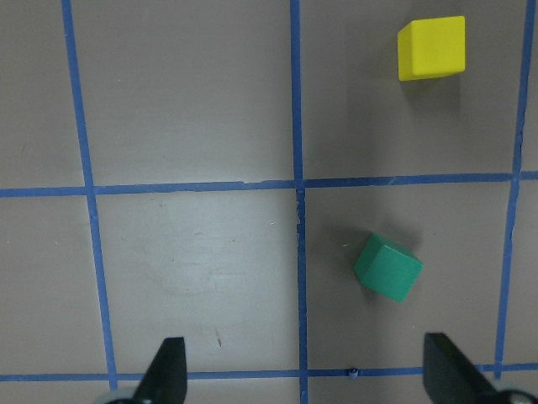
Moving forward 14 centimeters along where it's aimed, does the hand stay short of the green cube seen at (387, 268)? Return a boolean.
True
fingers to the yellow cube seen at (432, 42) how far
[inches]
The separation between the fingertips and the yellow cube seen at (432, 42) measures 13 inches.
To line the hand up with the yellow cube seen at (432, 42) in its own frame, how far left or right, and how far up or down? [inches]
The alignment correction needed for the yellow cube seen at (432, 42) in the gripper's own frame is 5 inches right and 7 inches up.
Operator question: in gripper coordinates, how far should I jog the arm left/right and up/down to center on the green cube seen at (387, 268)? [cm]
To line the gripper up with the green cube seen at (387, 268) in its own frame, it should move 11 centimeters right and 4 centimeters down.
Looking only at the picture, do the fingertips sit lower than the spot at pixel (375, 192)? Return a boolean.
True.
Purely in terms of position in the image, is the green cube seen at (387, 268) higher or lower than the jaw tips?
In the image, the green cube seen at (387, 268) appears higher than the jaw tips.
